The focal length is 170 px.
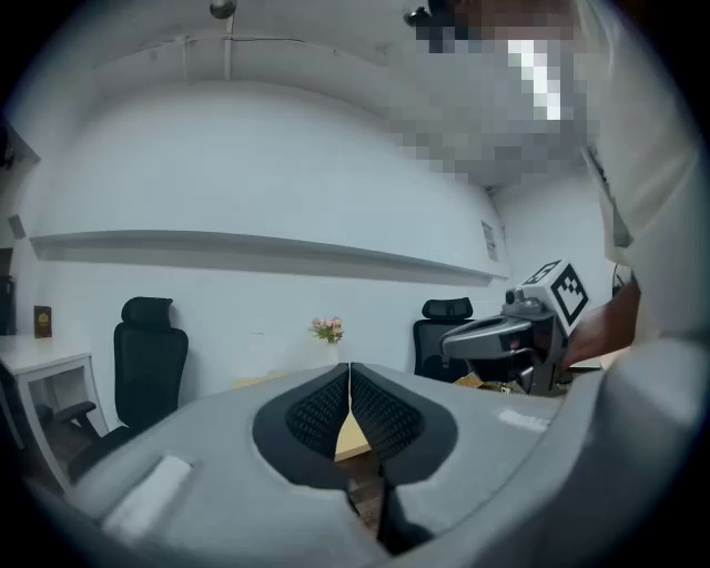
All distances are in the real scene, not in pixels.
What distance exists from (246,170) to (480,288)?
2719 millimetres

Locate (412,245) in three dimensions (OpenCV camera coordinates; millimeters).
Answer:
(443, -275, 1208)

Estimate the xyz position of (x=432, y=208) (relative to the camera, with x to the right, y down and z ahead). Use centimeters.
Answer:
(74.2, -70.0, 141.9)

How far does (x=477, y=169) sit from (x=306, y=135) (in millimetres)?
2665

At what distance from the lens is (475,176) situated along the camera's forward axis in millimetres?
2189

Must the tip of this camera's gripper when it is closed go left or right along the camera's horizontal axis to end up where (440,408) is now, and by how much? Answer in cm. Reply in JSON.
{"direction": "right", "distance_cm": 2.5}

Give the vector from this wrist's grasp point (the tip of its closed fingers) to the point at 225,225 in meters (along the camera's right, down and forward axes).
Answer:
(-0.646, -0.336, 0.587)

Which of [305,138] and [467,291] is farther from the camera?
[467,291]

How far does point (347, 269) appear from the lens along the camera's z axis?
1.135 m

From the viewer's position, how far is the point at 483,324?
0.200 metres

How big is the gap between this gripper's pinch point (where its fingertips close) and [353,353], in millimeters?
1044

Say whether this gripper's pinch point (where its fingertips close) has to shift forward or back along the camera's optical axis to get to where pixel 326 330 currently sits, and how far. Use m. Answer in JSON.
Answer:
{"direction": "forward", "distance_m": 0.702}

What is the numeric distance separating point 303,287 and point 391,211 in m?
0.827

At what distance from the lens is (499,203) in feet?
8.028

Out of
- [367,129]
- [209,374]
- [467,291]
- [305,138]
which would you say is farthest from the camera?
[467,291]

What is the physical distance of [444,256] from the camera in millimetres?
1378

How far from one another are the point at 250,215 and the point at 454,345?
97.0 cm

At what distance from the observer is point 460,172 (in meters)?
2.001

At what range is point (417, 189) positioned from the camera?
1.373 meters

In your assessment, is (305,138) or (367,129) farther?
(367,129)

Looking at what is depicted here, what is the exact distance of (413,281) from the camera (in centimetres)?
138.2

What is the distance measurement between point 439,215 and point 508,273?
2.039m

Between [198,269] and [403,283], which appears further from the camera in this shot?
[403,283]

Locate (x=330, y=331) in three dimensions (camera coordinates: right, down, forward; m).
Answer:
(-0.115, 0.243, 0.805)

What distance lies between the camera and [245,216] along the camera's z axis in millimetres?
745

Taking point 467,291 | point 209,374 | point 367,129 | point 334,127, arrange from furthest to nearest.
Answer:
point 467,291 > point 367,129 > point 334,127 > point 209,374

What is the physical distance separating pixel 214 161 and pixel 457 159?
286.9 cm
